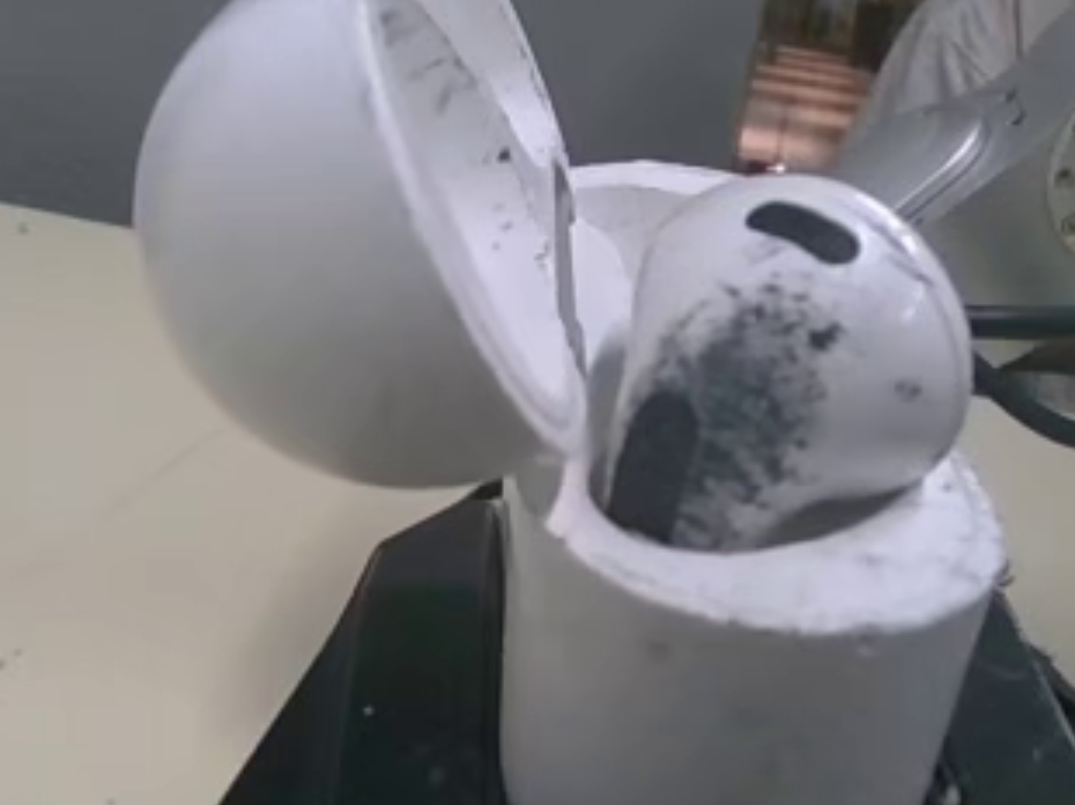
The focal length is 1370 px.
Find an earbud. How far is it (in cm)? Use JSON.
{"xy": [799, 352], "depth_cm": 5.8}
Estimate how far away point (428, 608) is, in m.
0.073
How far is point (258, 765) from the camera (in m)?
0.066
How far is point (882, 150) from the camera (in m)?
0.323
